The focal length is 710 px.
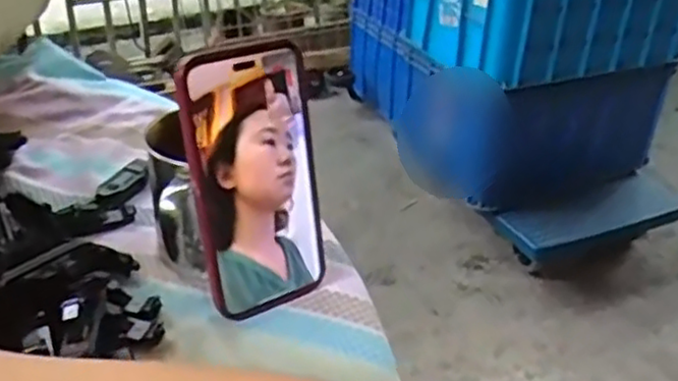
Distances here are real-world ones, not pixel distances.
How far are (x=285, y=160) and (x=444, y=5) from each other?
1344 millimetres

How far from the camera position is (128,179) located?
549 mm

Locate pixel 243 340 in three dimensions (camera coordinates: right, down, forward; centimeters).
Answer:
(-5.6, 8.8, 42.0)

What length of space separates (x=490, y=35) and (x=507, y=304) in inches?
25.18

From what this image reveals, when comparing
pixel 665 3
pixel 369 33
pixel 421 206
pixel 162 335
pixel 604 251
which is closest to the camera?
pixel 162 335

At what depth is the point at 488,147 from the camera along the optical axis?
65.90 inches

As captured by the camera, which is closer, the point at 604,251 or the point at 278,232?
the point at 278,232

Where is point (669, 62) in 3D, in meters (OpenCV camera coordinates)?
(0.826, -0.320, 1.786)

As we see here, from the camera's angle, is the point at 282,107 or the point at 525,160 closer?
the point at 282,107

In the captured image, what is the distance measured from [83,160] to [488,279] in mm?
1370

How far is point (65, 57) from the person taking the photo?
728 mm

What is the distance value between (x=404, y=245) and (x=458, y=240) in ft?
0.491

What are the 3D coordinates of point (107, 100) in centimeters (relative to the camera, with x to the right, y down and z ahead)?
(-22.1, -8.6, 68.0)

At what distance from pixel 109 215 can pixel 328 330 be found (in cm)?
19.3

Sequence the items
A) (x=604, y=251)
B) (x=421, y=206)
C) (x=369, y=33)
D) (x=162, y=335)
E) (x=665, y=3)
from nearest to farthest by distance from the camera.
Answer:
1. (x=162, y=335)
2. (x=665, y=3)
3. (x=604, y=251)
4. (x=421, y=206)
5. (x=369, y=33)

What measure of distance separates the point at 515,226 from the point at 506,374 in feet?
1.342

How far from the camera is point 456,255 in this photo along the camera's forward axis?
6.428 feet

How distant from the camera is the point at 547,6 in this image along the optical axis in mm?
1537

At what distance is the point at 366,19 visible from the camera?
256.9 cm

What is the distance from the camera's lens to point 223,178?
0.407 metres

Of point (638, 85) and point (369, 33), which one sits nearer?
point (638, 85)

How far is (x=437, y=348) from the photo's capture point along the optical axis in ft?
5.181

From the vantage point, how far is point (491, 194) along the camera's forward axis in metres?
1.743
